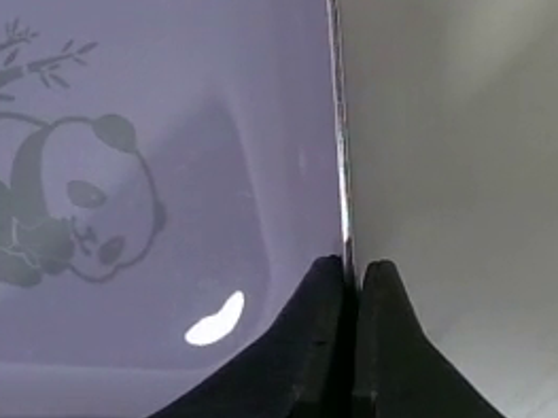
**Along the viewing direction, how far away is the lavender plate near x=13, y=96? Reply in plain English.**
It's 176 millimeters away.

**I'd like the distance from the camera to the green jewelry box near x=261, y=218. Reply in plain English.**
I don't see any green jewelry box in this image.

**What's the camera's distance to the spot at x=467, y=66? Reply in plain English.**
Looks like 150 millimeters.

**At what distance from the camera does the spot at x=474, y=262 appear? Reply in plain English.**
I'd estimate 159 millimeters.

